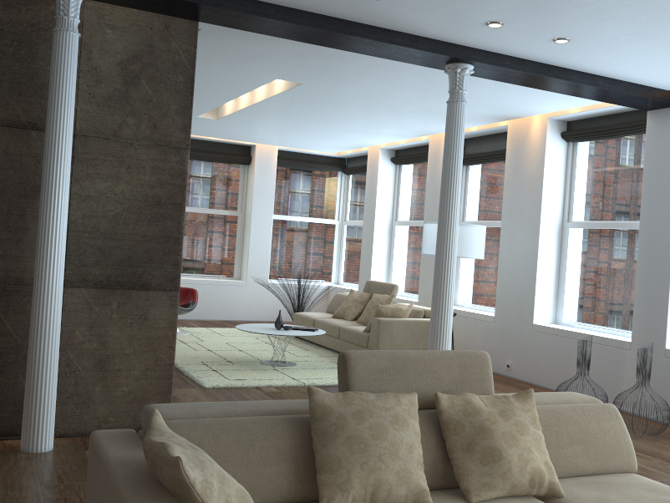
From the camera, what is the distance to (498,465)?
122 inches

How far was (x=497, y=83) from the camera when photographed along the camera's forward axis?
6850 mm

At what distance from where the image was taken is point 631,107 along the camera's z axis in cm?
697

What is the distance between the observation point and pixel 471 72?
5.86 metres

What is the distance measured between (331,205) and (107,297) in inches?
346

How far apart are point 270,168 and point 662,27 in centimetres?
843

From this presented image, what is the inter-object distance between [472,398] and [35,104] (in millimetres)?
3343

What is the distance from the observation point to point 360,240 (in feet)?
42.6

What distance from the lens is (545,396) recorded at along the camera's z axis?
12.6ft

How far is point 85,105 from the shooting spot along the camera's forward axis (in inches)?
193

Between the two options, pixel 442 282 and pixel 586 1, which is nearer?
pixel 586 1

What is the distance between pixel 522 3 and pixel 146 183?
2742 millimetres

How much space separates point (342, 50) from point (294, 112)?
3115 mm

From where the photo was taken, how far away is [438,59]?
5740mm

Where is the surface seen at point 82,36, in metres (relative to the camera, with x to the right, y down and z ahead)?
(-1.67, -1.42, 4.88)

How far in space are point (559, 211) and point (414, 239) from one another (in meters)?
3.20

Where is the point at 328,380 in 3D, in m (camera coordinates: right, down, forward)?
(-0.06, 1.31, 7.54)

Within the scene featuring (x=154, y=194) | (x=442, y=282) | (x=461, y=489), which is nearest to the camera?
(x=461, y=489)

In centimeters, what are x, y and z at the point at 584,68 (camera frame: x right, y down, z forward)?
(206, -151, 610)

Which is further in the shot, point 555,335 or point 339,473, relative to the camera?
point 555,335

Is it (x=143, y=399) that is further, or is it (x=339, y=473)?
(x=143, y=399)

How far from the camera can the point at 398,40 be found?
5420 millimetres

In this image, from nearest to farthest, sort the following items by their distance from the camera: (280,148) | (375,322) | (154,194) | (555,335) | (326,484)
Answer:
1. (326,484)
2. (154,194)
3. (555,335)
4. (375,322)
5. (280,148)
